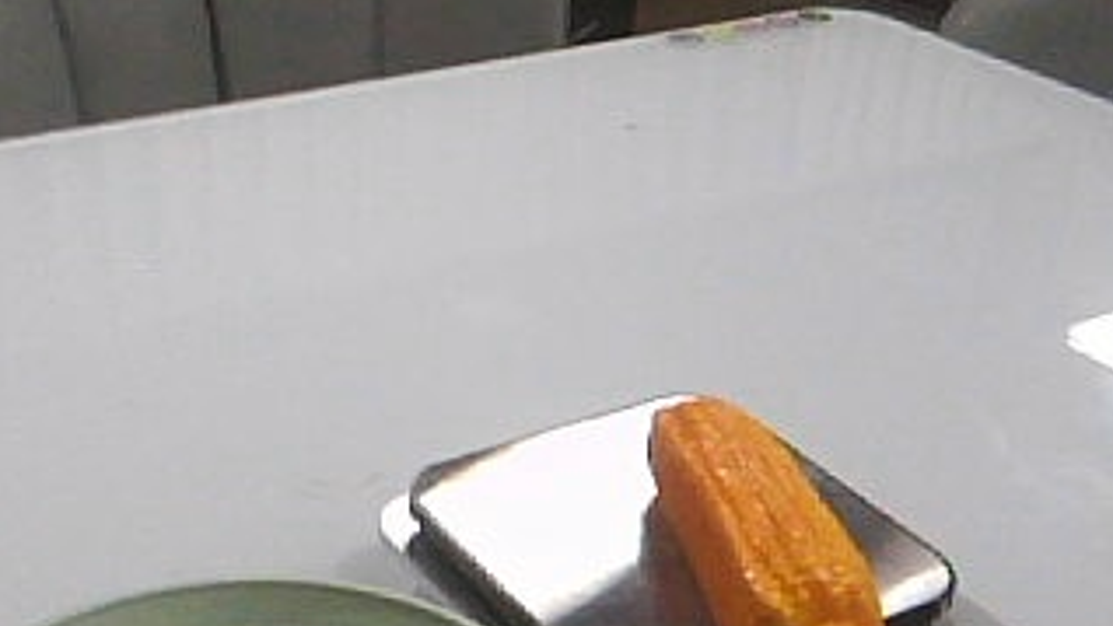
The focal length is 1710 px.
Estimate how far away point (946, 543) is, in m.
0.624
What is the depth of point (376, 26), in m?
1.317
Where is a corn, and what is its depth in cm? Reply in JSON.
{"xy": [789, 582], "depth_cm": 46.7}
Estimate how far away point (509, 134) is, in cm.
96.8
